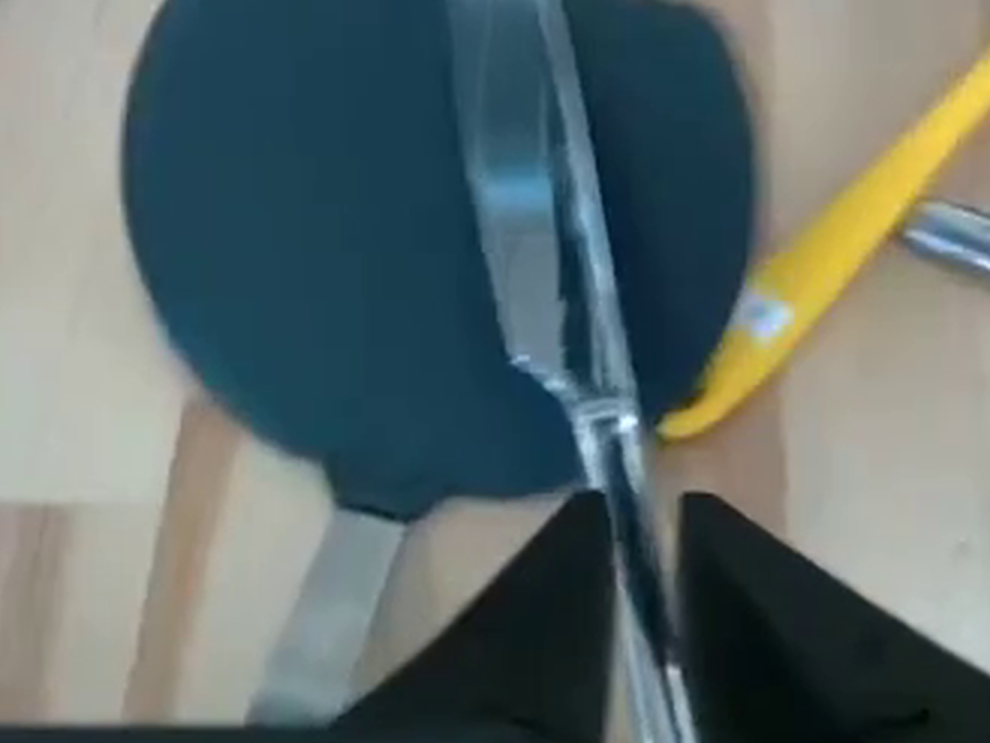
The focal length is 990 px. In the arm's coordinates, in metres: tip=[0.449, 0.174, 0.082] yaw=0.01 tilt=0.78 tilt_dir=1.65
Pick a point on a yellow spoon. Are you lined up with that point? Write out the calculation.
Yellow spoon: at (946, 106)
Where the gripper would land if lowered straight down: (640, 650)
Offset right in the image ≈ 0.073 m
Offset up in the image ≈ 0.116 m
Image right, in the arm's axes = (cos(yaw), sin(yaw)) = (cos(0.01), sin(0.01)) = (1.000, 0.010)
Image up, in the arm's axes = (-sin(yaw), cos(yaw)) = (-0.010, 1.000)
Move = offset right × image right + offset up × image up = 0.073 × (1.000, 0.010) + 0.116 × (-0.010, 1.000) = (0.072, 0.117) m
Goal = tip + move = (0.449, 0.174) + (0.072, 0.117) = (0.521, 0.291) m
Length of the move = √(0.072² + 0.117²) = 0.137 m
Lined up (within 0.02 m)? 0.137 ≥ 0.02, so no
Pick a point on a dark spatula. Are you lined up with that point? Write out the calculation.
Dark spatula: at (284, 151)
Where the gripper would land if lowered straight down: (640, 650)
Offset right in the image ≈ -0.066 m
Offset up in the image ≈ 0.088 m
Image right, in the arm's axes = (cos(yaw), sin(yaw)) = (cos(0.01), sin(0.01)) = (1.000, 0.010)
Image up, in the arm's axes = (-sin(yaw), cos(yaw)) = (-0.010, 1.000)
Move = offset right × image right + offset up × image up = -0.066 × (1.000, 0.010) + 0.088 × (-0.010, 1.000) = (-0.067, 0.087) m
Goal = tip + move = (0.449, 0.174) + (-0.067, 0.087) = (0.382, 0.261) m
Length of the move = √((-0.067)² + 0.087²) = 0.110 m
Lined up (within 0.02 m)? 0.110 ≥ 0.02, so no
